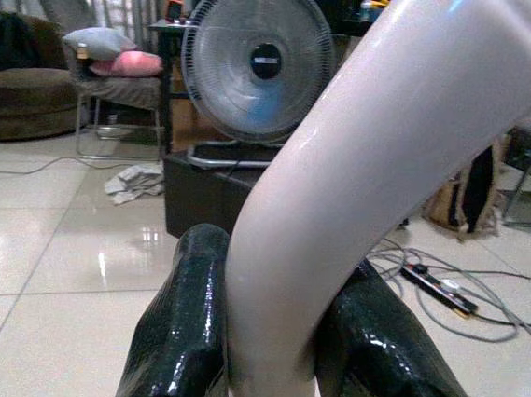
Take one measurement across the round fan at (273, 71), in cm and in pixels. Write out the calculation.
True size ≈ 41.8 cm
Edges: (183, 71), (329, 71)
Apparent size = 329 - 183 = 146 px
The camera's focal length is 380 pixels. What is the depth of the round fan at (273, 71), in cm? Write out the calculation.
Distance from the camera = focal length · true size / apparent size = 380 · 41.8 / 146 = 108.8 cm
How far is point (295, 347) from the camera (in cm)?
7.0
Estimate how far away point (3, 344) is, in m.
0.887
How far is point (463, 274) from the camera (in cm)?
119.5
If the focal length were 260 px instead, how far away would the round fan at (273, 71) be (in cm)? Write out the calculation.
Distance from the camera = focal length · true size / apparent size = 260 · 41.8 / 146 = 74.4 cm
